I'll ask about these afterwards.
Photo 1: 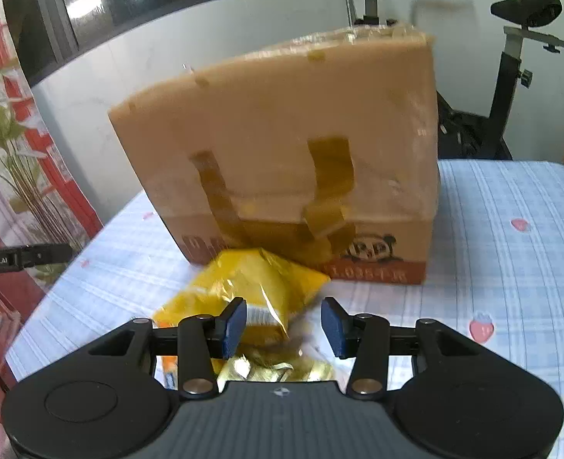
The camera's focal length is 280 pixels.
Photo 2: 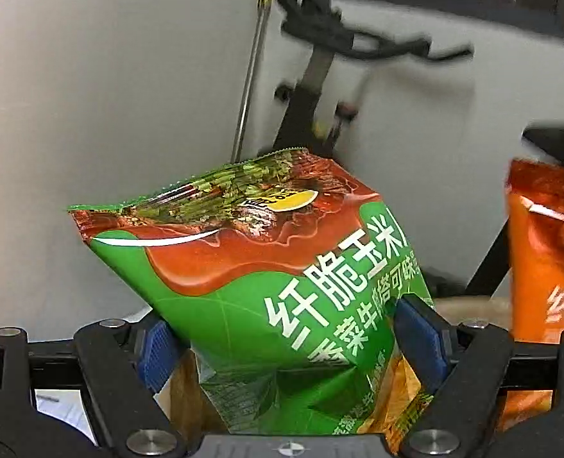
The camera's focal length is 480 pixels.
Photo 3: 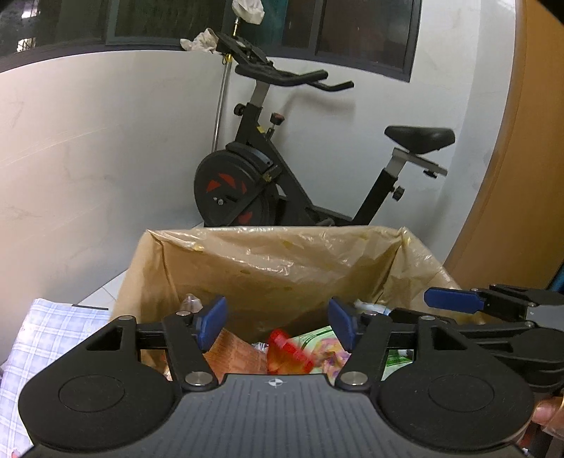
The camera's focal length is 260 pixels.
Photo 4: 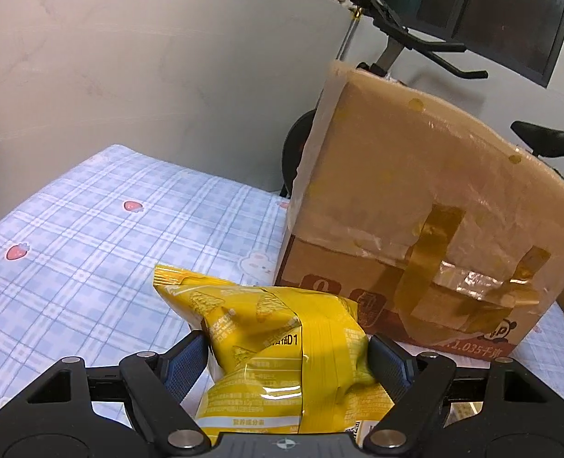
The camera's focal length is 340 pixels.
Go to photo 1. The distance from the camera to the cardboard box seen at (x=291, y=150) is 0.20 m.
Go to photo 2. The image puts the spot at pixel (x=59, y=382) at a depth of 0.09 m.
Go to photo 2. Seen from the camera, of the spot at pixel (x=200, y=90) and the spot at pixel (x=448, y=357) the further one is the spot at pixel (x=200, y=90).
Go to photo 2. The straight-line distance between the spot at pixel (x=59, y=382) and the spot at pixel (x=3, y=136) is 1.00 m.
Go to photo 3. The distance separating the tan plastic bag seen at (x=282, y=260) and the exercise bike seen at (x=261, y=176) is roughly 0.79 m.
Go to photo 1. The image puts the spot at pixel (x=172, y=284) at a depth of 0.35 m.
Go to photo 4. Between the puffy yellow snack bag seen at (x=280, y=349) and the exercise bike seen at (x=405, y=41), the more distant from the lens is the exercise bike.
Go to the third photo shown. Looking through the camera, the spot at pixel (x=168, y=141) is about 1.05 m away.
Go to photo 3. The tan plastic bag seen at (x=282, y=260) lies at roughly 0.25 m from the camera.
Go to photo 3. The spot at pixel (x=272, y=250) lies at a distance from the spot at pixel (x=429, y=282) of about 0.16 m.
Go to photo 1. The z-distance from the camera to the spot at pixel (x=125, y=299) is 0.35 m.
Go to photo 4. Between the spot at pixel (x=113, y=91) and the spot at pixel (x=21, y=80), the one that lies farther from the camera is the spot at pixel (x=113, y=91).
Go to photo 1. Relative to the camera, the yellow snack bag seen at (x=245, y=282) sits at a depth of 0.22 m.
